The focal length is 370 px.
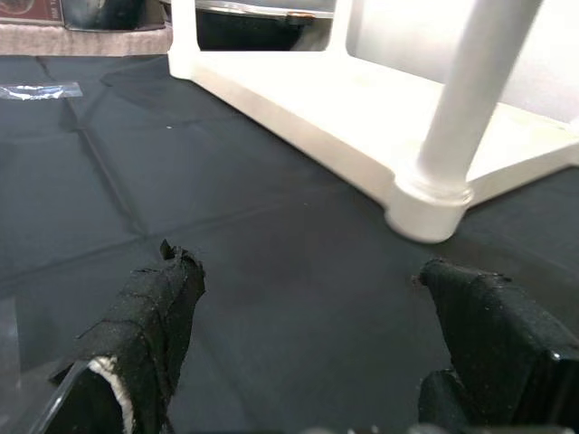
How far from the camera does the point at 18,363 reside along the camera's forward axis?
146 mm

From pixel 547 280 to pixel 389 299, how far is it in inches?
4.31

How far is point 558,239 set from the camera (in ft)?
0.897

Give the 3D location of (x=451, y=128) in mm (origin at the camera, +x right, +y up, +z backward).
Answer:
(98, 55, -229)

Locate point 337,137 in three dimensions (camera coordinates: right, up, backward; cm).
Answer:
(3.8, 6.9, -32.3)

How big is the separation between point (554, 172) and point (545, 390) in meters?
0.418

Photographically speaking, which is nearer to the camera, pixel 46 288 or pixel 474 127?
pixel 46 288

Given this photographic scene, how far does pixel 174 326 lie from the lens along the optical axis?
0.078 m

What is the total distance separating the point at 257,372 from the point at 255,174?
183 mm

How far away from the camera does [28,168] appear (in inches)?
10.67

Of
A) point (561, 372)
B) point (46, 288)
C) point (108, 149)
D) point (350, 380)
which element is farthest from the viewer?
point (108, 149)

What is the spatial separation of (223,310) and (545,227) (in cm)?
25.5

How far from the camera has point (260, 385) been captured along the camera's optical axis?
5.86 inches

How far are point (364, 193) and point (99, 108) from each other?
299 millimetres

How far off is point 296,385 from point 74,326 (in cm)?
10.0

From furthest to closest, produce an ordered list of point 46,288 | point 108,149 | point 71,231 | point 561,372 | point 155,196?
point 108,149 → point 155,196 → point 71,231 → point 46,288 → point 561,372

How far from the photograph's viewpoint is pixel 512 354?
69 mm

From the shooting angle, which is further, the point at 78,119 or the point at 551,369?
the point at 78,119

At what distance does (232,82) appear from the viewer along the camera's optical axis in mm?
452

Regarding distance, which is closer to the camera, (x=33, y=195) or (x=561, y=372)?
(x=561, y=372)

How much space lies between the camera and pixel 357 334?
17.5 centimetres

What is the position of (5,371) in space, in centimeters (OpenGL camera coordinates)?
(-11.1, -5.9, -14.2)

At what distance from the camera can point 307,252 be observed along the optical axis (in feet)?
0.737
